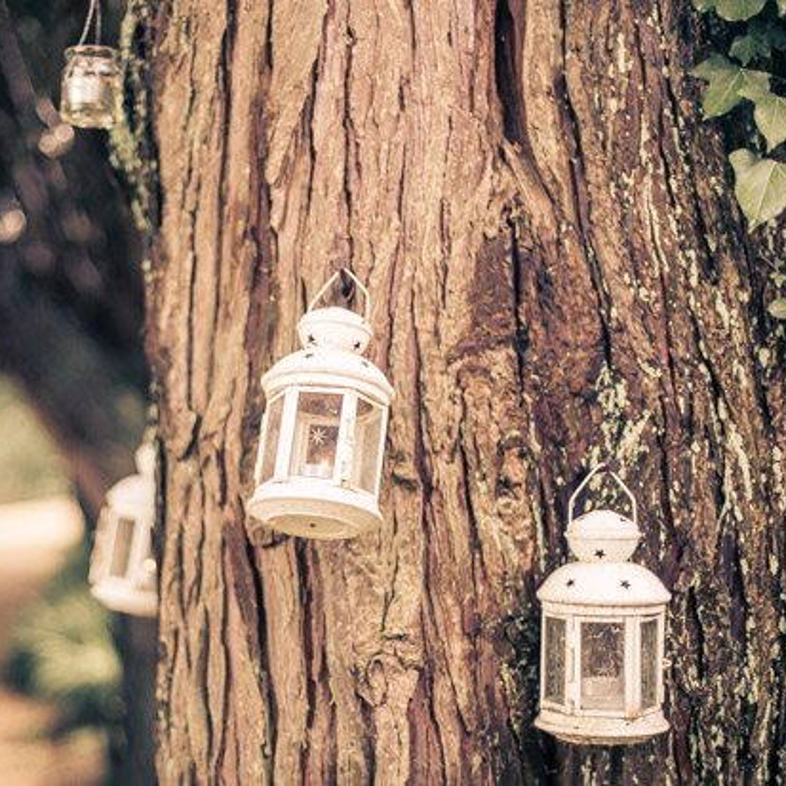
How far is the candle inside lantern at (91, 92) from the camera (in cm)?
234.2
